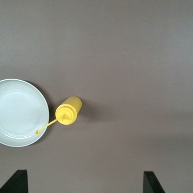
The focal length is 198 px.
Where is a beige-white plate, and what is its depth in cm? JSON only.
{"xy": [14, 112], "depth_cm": 57.8}
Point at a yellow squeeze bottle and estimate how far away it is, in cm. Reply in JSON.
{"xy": [69, 110], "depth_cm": 43.3}
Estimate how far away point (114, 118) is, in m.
0.581
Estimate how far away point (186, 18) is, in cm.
53.3
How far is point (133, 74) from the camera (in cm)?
56.0
